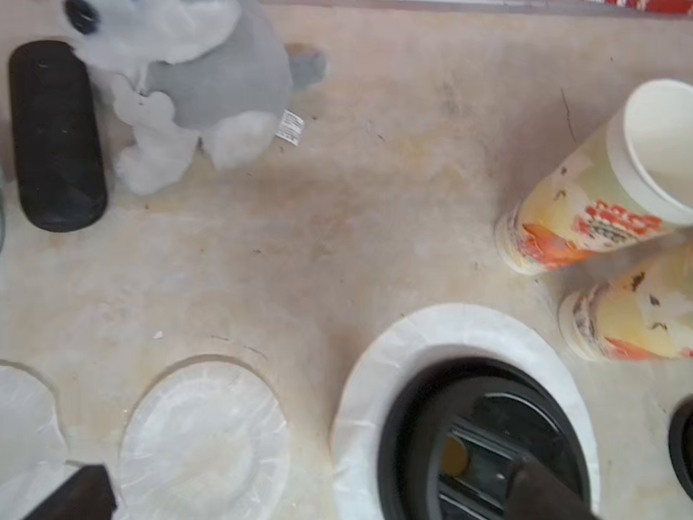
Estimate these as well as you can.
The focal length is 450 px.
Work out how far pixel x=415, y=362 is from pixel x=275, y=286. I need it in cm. 19.6 centimetres
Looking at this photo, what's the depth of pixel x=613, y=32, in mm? 560 millimetres
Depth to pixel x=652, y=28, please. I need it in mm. 580 millimetres
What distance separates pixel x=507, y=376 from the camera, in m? 0.204 metres
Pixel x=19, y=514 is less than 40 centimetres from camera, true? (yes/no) yes
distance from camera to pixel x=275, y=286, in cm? 37.4 centimetres
